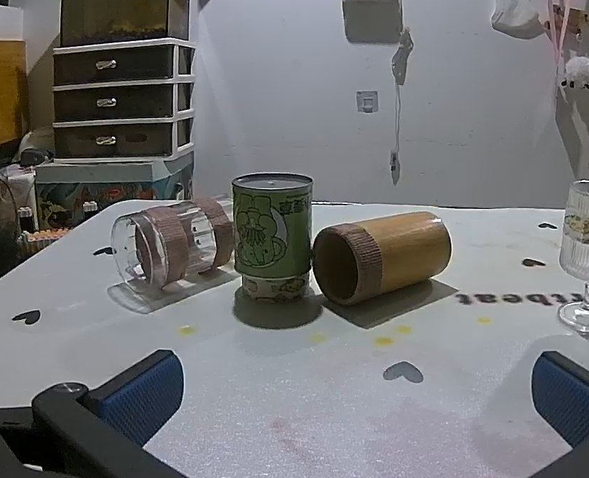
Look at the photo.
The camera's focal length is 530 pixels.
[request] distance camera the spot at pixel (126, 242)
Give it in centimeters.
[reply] Depth: 52.1 centimeters.
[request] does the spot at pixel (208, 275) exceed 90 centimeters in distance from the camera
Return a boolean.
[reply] false
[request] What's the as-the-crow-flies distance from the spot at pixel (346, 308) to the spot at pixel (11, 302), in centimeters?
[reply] Just about 32.8 centimeters.
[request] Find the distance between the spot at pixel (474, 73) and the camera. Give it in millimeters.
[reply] The camera is 1284 millimeters from the spot at pixel (474, 73).
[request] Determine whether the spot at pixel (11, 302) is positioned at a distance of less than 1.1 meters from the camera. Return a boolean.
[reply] true
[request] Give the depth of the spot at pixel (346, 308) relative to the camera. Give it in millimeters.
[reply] I'd say 465 millimeters.
